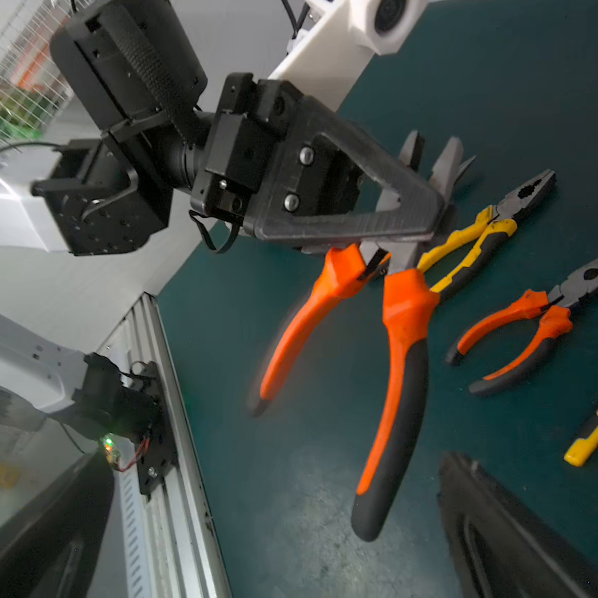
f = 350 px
The along-axis distance from the fingertips to the orange pliers near (587, 280) works out to 0.19 m.
The off-center distance of the orange pliers near (587, 280) from the gripper centerline is 0.25 m to the right.
